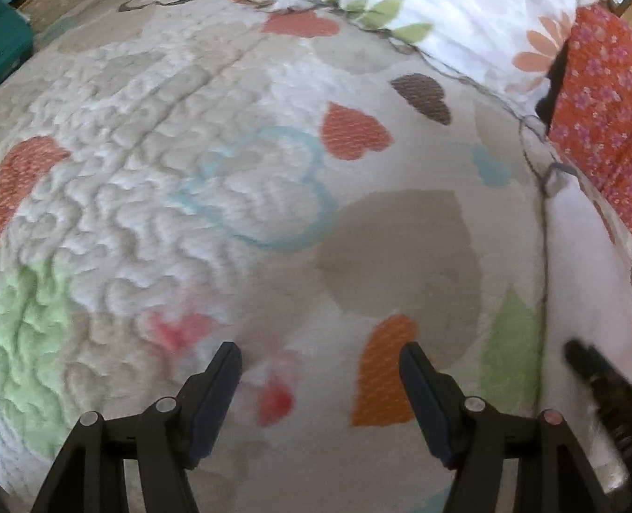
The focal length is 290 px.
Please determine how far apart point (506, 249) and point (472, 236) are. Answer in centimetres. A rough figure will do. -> 4 centimetres
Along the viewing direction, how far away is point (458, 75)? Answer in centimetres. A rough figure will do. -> 28 centimetres
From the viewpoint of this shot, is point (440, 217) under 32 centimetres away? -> Yes
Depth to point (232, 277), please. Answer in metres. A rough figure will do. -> 0.13 metres
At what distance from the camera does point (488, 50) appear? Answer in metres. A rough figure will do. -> 0.24 metres
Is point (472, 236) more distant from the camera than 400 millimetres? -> No
